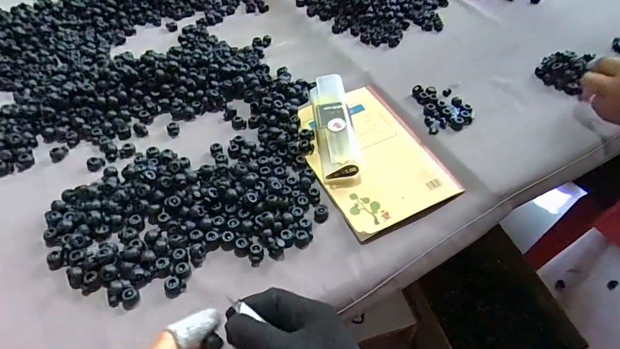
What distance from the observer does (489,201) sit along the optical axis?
0.43 m

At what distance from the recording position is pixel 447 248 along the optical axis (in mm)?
429

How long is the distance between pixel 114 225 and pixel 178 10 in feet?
1.51

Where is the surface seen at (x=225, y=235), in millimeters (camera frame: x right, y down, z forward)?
(-87, 63, 405)

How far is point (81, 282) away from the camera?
1.213 feet

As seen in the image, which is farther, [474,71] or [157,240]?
[474,71]

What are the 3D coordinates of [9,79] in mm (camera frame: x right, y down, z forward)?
(-427, -135, 561)

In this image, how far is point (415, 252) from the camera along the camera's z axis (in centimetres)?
42.3

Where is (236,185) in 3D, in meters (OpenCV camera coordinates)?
(-0.083, 0.013, 0.449)

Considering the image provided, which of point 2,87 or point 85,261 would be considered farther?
point 2,87

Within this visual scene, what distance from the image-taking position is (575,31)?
0.71 metres

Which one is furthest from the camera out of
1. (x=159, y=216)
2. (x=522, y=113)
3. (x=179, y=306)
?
(x=522, y=113)

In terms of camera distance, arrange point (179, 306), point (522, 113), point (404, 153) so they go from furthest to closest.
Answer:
point (522, 113) > point (404, 153) > point (179, 306)

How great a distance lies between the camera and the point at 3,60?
1.894 ft

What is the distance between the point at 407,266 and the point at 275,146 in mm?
211

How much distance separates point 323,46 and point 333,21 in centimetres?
6.0

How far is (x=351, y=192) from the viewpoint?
452 mm

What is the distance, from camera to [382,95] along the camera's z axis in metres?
0.57

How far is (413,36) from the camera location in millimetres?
665

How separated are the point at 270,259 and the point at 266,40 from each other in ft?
1.34

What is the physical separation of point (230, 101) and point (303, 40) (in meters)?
0.20

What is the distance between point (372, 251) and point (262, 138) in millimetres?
201
